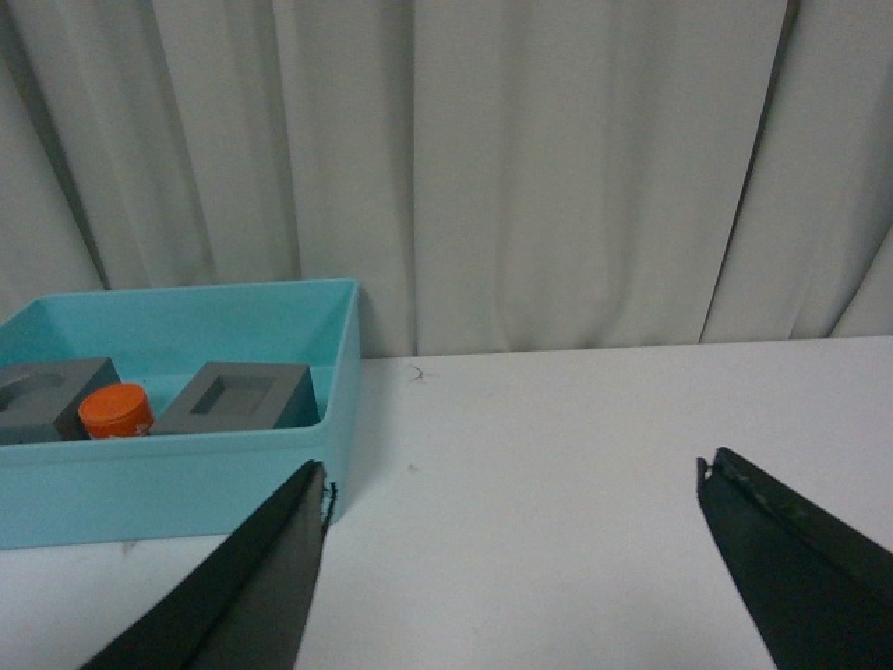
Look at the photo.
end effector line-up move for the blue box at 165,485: Left: 200 millimeters, down: 202 millimeters.
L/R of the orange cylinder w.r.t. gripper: Left.
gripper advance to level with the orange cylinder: 254 millimeters.
